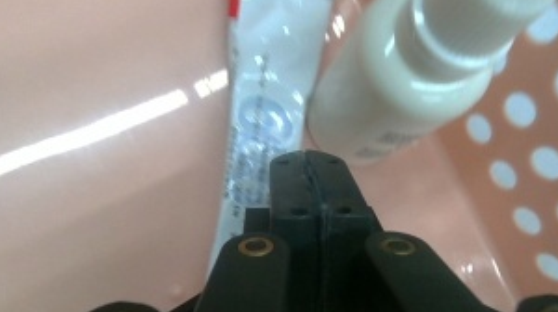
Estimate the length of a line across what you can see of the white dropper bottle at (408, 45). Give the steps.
Physical size: about 2.9 cm
Endpoints: (366, 14), (479, 99)
Size in pixels = sqrt((479 - 366)^2 + (99 - 14)^2) = 141 px
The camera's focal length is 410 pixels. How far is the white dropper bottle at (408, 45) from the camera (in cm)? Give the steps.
Depth = focal length * physical size / size in pixels = 410 * 2.9 / 141 = 8.4 cm
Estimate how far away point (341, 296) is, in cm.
8.5
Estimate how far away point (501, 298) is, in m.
0.135
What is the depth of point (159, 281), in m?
0.120
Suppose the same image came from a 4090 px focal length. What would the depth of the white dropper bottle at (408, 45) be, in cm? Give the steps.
Depth = focal length * physical size / size in pixels = 4090 * 2.9 / 141 = 84.1 cm
